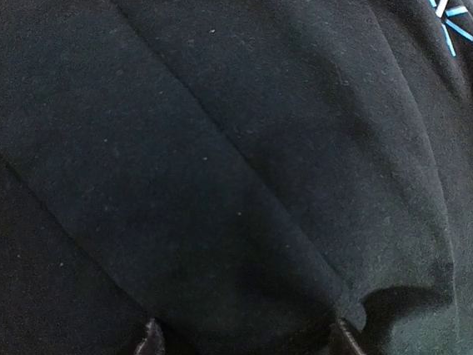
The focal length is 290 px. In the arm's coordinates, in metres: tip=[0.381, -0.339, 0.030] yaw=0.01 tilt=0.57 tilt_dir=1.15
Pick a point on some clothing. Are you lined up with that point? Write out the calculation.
Clothing: at (273, 162)
Where the gripper would land: (242, 328)
Error right in the image ≈ 0.013 m
Error up in the image ≈ 0.063 m
Image right, in the arm's axes = (cos(yaw), sin(yaw)) = (cos(0.01), sin(0.01)) = (1.000, 0.010)
Image up, in the arm's axes = (-sin(yaw), cos(yaw)) = (-0.010, 1.000)
Move = error right × image right + error up × image up = 0.013 × (1.000, 0.010) + 0.063 × (-0.010, 1.000) = (0.012, 0.063) m
Goal = tip + move = (0.381, -0.339) + (0.012, 0.063) = (0.393, -0.276) m
Length of the move = √(0.012² + 0.063²) = 0.064 m
Lined up (within 0.02 m)? 0.064 ≥ 0.02, so no
